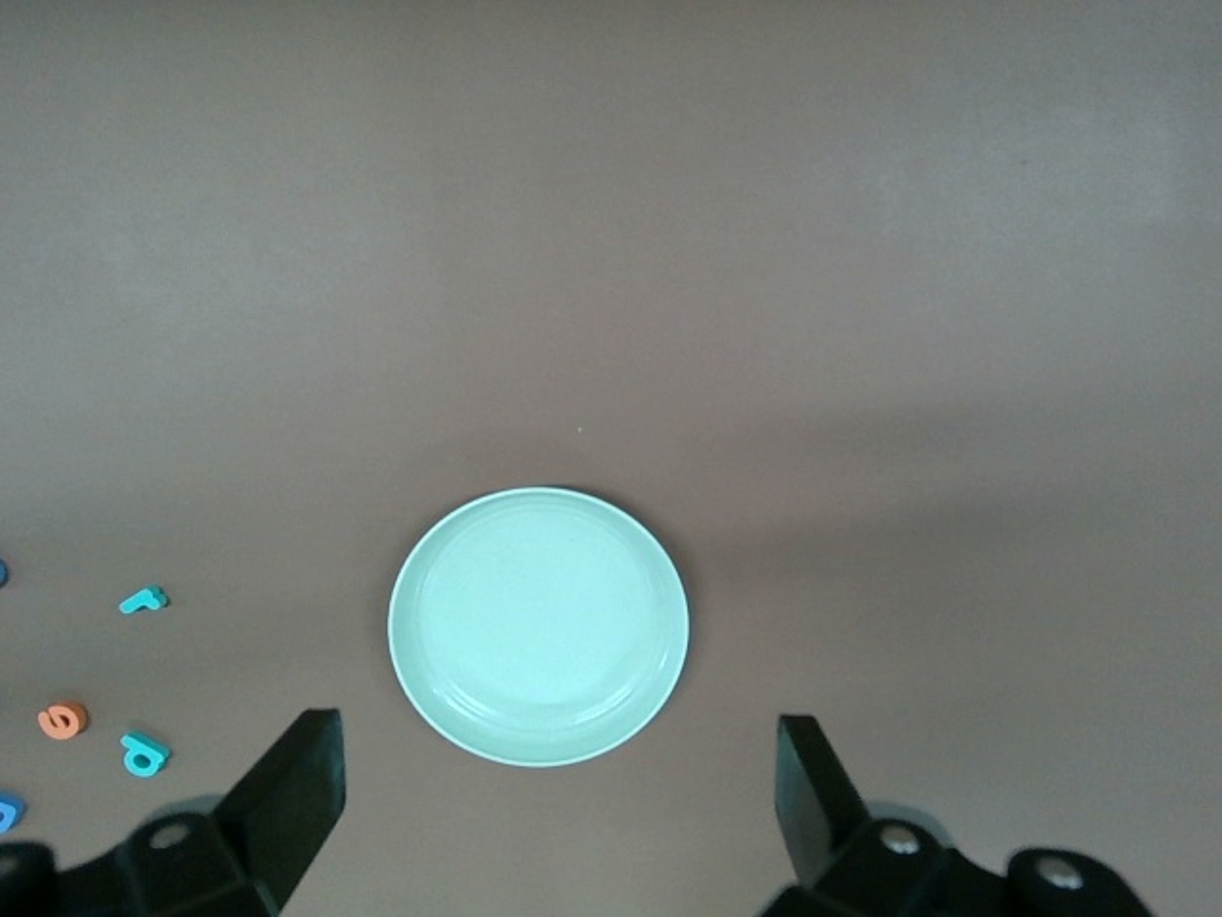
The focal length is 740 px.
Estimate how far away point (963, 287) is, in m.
0.477
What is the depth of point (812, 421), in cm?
49.1
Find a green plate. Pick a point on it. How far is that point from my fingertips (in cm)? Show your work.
Where the fingertips would meet: pixel (567, 730), depth ≈ 16.4 cm
Green plate: pixel (537, 625), depth ≈ 50.9 cm
Ahead = object depth - fingertip depth = 50.9 - 16.4 = 34.5 cm
Right of the fingertips ≈ -4.3 cm
Down from the fingertips ≈ 5.3 cm
Straight-line distance = √(ahead² + right² + down²) = √(34.5² + (-4.3)² + 5.3²) = 35.2 cm
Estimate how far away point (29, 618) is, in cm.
50.0
